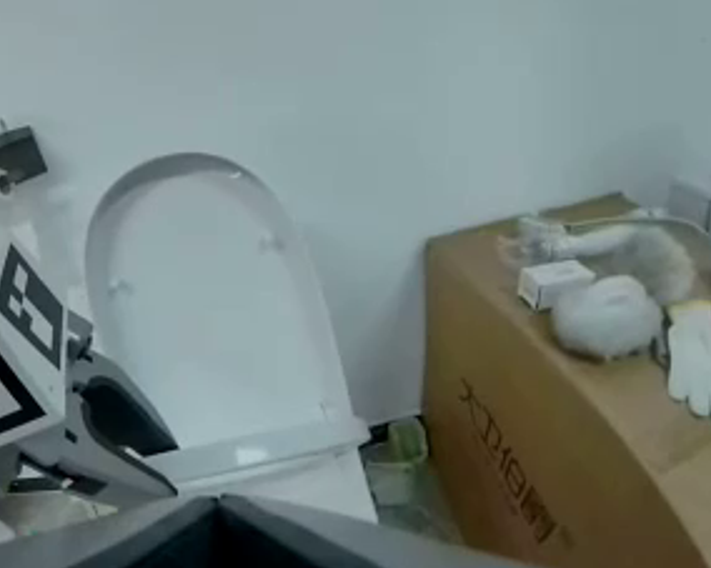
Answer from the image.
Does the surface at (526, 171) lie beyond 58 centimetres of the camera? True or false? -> True.
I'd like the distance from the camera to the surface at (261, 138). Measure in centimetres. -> About 66.9 centimetres.
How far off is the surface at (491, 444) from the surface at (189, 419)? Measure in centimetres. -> About 55.2 centimetres.
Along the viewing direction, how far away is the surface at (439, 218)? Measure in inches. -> About 33.3 inches.
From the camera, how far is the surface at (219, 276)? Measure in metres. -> About 0.562 metres.
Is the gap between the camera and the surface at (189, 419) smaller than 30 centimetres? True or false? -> False.
